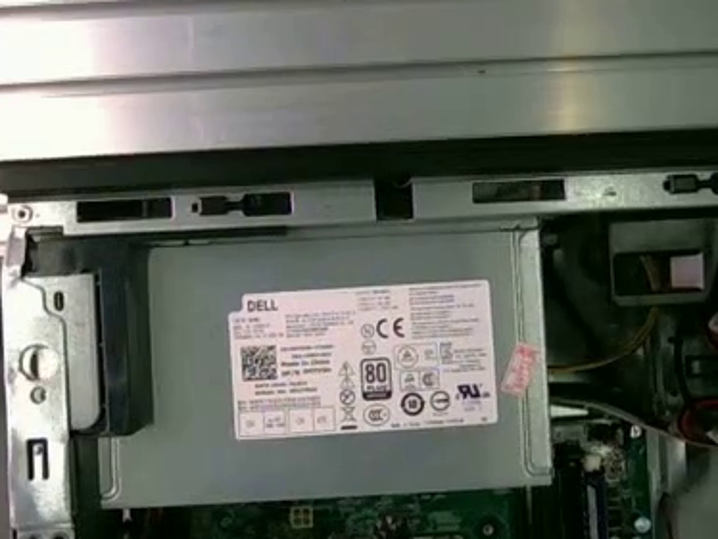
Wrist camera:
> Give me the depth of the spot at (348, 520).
14.1 in.
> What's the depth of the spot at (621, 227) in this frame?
9.1 in.
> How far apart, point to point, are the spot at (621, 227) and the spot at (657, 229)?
0.4 in.
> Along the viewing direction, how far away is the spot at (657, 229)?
9.1 in.
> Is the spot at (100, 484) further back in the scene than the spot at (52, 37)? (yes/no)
No.
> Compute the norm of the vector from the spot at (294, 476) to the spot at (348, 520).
5.9 in.
